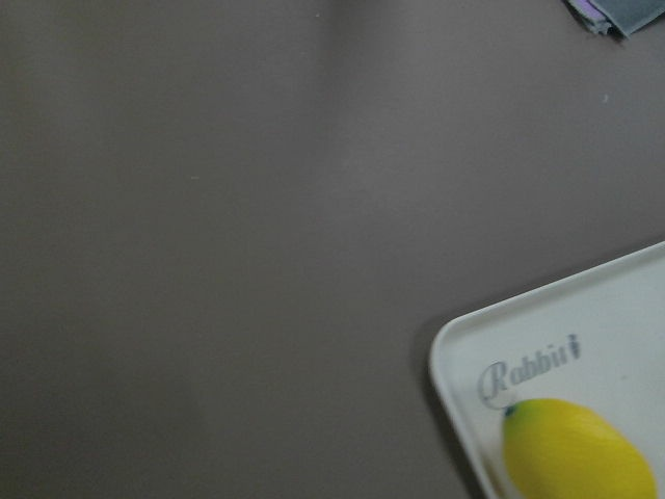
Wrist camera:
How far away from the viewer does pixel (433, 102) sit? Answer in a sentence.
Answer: It's about 15.6 in away.
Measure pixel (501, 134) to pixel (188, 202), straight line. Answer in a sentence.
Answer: That's roughly 10.0 in.
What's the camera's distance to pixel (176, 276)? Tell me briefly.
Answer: About 12.0 in.
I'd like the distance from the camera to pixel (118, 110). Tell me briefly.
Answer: About 13.4 in.
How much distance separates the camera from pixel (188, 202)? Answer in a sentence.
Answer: Its depth is about 12.8 in.
